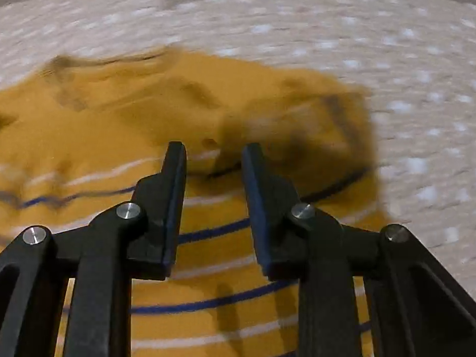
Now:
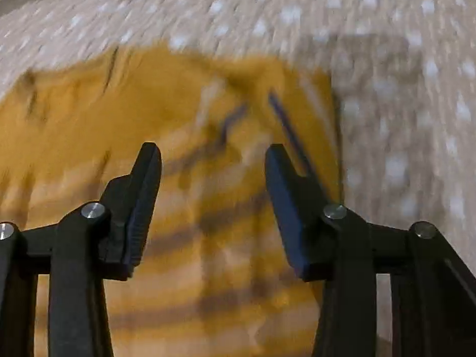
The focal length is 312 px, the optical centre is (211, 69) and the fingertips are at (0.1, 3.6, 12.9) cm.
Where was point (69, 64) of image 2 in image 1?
[110, 56]
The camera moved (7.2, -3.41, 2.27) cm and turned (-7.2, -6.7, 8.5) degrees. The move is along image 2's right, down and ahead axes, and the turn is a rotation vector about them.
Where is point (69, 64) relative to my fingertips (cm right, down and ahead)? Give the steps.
Same point in image 1: (110, 56)
Lens distortion: too large to triangulate
Depth ≈ 30.3 cm
Right of the camera ≈ -14.9 cm
Down from the camera ≈ -0.6 cm
From the fingertips = (right, down, depth) - fingertips = (-14.9, -0.6, 30.3) - (0.1, 3.6, 12.9) = (-15.0, -4.2, 17.4) cm
Between the fingers? no
